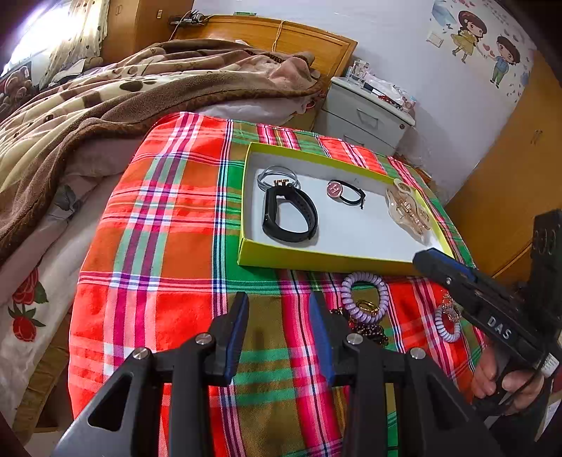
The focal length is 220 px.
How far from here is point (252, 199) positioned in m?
0.22

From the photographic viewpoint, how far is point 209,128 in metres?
0.28

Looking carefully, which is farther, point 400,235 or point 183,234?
point 400,235

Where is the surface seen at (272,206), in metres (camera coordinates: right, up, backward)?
(-0.005, 0.033, -0.199)

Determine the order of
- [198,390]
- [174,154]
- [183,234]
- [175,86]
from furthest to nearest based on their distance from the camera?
[175,86]
[174,154]
[183,234]
[198,390]

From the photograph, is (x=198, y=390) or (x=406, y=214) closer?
(x=198, y=390)

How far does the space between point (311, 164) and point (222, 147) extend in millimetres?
120

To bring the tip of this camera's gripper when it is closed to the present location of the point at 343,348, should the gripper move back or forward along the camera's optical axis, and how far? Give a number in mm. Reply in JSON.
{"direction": "back", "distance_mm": 55}

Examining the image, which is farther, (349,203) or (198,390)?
(349,203)

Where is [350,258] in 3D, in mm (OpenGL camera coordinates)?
(60, -13, -171)

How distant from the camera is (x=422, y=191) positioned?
383 mm

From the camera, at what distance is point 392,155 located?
81.4cm

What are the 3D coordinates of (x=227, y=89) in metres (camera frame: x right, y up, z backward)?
(-0.128, 0.389, -0.440)

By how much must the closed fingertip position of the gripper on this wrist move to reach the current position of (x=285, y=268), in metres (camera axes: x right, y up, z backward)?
(0.006, 0.013, -0.050)

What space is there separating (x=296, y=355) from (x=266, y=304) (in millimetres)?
45

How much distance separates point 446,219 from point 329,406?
41.2 cm

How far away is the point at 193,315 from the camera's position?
0.14 metres

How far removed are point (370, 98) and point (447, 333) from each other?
2.882ft

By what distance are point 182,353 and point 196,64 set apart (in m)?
1.05

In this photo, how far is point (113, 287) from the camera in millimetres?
126

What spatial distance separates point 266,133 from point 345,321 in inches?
12.68

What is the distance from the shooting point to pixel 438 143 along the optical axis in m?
0.97

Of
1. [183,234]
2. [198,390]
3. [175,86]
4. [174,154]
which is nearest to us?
[198,390]

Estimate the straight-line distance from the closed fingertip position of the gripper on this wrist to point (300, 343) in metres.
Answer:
0.05

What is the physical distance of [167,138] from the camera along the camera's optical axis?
252mm

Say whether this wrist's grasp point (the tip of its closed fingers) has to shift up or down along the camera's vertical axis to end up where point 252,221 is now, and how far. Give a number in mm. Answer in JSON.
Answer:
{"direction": "up", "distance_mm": 54}

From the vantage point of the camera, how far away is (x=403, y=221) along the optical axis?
0.873ft
